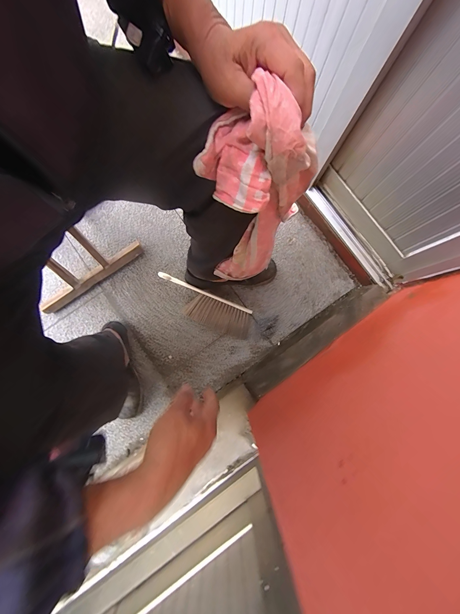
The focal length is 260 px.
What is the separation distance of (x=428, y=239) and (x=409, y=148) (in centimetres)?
18.7

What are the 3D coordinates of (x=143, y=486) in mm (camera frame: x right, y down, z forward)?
(-78, 163, 235)

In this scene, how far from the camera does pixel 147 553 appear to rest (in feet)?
1.83

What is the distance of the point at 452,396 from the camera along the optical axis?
0.49m

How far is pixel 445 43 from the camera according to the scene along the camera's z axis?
38.1 cm

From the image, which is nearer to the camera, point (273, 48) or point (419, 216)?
point (273, 48)

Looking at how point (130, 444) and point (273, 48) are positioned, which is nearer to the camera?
point (273, 48)

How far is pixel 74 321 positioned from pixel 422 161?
0.90 m

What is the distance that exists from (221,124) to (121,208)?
0.57 m

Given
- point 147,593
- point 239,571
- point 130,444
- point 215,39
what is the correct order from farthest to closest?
point 130,444, point 147,593, point 239,571, point 215,39

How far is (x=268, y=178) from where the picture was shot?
28.6cm

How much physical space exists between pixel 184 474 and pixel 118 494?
0.06 metres

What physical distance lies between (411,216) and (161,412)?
2.549 ft

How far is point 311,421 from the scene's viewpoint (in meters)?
0.57

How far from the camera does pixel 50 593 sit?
0.17 meters

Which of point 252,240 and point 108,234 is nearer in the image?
point 252,240

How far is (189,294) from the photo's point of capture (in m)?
0.74

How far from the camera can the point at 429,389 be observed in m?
0.51

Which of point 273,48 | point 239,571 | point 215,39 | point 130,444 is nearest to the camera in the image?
point 273,48

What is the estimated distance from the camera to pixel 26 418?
1.013ft

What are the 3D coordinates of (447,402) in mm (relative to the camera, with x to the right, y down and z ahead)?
(410, 180, 488)

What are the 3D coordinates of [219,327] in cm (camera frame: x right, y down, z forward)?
(-3.0, 5.8, 72.7)

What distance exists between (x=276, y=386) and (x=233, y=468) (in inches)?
8.43
